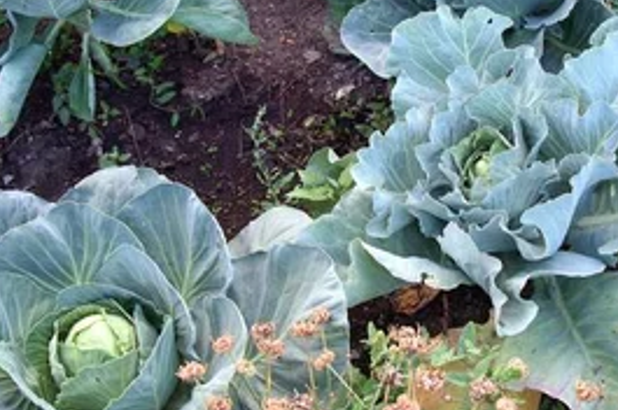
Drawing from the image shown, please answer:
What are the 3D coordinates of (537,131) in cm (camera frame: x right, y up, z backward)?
(47, 15, -233)

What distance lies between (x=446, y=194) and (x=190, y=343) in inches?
23.7

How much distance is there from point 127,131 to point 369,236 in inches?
36.2

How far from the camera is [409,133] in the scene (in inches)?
94.4

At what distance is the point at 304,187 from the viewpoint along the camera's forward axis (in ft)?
8.87

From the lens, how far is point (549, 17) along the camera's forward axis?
2.73 metres

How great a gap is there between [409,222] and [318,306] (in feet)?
1.25

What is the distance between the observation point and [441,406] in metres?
2.23

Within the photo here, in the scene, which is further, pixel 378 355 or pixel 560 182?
pixel 560 182

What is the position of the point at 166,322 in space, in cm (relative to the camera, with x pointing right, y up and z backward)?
(-25, -21, -207)

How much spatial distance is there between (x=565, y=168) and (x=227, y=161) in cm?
100

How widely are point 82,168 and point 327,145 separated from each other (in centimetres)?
63

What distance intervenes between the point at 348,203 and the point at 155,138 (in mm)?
763

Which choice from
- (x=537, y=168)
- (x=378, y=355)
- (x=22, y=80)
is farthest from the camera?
(x=22, y=80)

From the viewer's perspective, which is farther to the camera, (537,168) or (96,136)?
(96,136)

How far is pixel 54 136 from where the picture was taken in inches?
122

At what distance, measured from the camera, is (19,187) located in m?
3.00

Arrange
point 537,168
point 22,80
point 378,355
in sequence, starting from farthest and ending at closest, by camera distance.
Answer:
point 22,80
point 537,168
point 378,355

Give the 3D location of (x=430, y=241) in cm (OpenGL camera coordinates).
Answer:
(26, -8, -245)

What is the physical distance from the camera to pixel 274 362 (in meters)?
2.17

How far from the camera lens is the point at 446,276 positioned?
2.30 metres

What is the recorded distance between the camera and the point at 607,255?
7.51 feet

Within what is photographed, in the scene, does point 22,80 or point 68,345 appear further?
point 22,80
